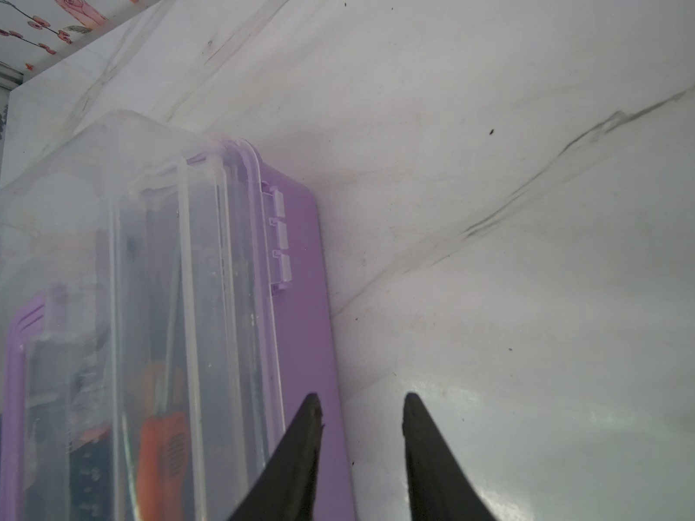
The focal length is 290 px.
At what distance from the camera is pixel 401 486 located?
7.25 inches

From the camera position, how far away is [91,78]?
392 mm

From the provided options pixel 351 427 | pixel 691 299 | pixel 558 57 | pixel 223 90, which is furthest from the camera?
pixel 223 90

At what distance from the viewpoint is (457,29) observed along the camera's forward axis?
178 millimetres

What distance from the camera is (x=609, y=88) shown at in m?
0.142

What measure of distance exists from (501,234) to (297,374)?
0.448 feet

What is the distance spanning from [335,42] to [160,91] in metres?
0.220

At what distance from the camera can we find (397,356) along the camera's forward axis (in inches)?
7.40

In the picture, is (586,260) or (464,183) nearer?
(586,260)

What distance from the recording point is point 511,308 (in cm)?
15.9

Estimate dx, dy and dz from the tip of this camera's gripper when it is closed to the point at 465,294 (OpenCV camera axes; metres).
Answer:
(0.067, -0.028, 0.074)

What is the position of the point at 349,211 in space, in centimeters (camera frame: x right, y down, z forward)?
(0.1, -3.4, 20.7)

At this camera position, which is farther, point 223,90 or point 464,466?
point 223,90

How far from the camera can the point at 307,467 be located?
75 millimetres

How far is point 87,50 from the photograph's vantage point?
40.1cm

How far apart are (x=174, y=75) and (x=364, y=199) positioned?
266mm

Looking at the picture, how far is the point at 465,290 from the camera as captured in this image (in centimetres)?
17.0

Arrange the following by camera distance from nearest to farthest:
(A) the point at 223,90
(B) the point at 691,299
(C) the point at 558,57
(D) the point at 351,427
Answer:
1. (B) the point at 691,299
2. (C) the point at 558,57
3. (D) the point at 351,427
4. (A) the point at 223,90

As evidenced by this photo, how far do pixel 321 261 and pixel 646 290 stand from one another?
17.9 centimetres

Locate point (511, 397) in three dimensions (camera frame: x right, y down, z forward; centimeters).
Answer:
(8.9, 6.9, 15.8)

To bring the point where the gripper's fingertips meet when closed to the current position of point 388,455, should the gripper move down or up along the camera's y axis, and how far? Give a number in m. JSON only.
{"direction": "down", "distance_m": 0.069}

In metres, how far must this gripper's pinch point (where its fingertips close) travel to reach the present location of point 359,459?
0.127

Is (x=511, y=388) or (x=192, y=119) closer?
(x=511, y=388)

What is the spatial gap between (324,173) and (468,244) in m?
0.114

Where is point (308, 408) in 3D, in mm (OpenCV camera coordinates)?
(-11, 40, 87)

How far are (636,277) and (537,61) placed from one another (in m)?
0.120

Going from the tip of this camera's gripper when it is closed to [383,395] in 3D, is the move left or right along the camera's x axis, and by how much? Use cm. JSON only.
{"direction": "right", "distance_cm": 2.1}
